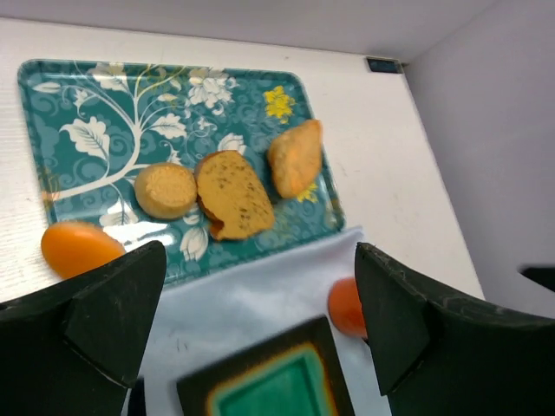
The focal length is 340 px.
In this image, is the slice located at [231, 195] less than 10 cm from the tips of the fingers? Return JSON.
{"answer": false}
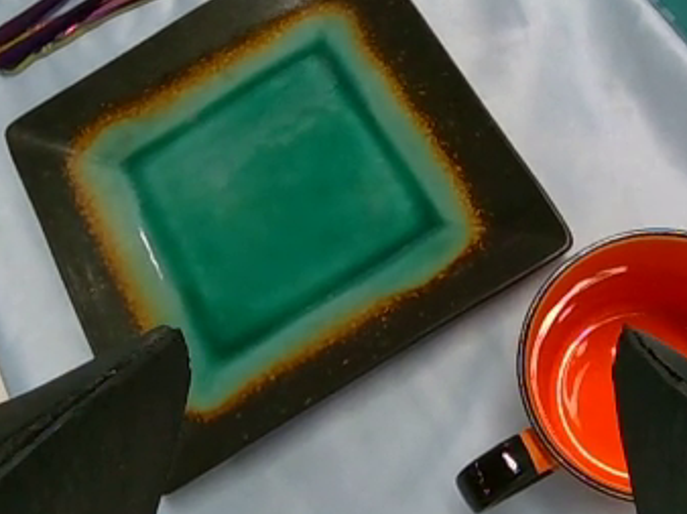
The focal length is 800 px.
In this image, is the square green plate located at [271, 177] less than 10 cm from the tips of the fingers? Return JSON.
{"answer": false}
